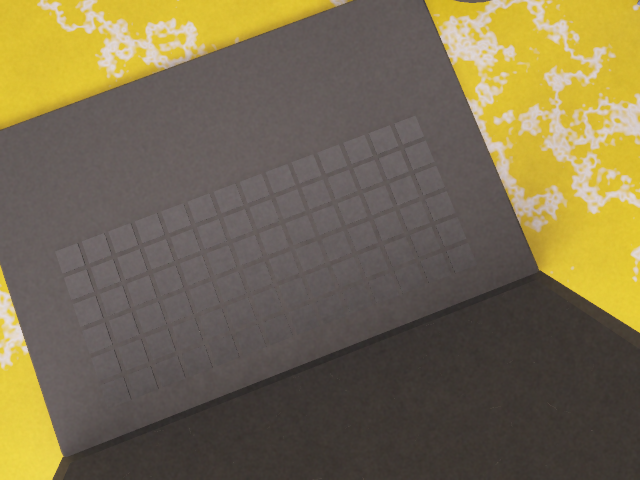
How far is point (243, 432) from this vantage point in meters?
0.31

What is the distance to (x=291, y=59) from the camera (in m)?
0.38

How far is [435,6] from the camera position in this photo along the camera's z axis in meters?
0.39

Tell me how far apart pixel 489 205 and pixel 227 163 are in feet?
0.60

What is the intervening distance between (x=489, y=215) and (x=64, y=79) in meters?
0.32

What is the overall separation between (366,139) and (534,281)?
0.482ft

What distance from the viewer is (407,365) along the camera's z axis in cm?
31.5

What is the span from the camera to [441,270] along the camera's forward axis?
0.36 meters

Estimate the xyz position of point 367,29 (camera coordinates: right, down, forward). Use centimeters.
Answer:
(3.4, -14.9, 38.0)

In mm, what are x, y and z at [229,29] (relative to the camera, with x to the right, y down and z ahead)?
(-66, -154, 392)

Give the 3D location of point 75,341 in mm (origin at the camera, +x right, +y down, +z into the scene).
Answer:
(-163, 68, 358)

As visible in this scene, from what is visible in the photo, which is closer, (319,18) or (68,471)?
(68,471)

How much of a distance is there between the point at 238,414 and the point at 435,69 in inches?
10.47

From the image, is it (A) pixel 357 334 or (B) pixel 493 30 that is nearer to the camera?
(A) pixel 357 334

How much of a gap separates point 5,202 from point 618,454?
38.4cm

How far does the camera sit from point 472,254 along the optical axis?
1.191 ft

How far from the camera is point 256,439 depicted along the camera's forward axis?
0.30m

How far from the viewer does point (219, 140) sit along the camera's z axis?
0.37m

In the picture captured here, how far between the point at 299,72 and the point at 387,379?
216 mm

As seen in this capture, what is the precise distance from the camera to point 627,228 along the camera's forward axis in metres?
0.38
